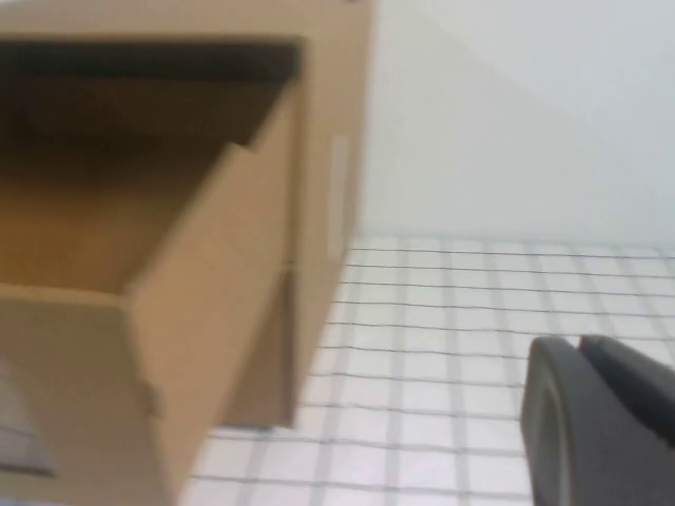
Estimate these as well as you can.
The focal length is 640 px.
1. Which one is more distant from the lens: pixel (473, 466) or the box near (212, 286)?
Pixel (473, 466)
2. What depth does the camera see pixel (153, 131) at?
Around 551 mm
3. Pixel (360, 370) is how far from the camera?
Around 542 mm
4. How much distance separates the camera from pixel (475, 487)?
Around 427 mm
5. distance from camera to pixel (292, 309)?
Around 429 mm
6. Say the depth of pixel (336, 111).
Around 480 mm
7. Tell me how far into the scene pixel (422, 462) sits, measured from the camera.
Around 447 mm
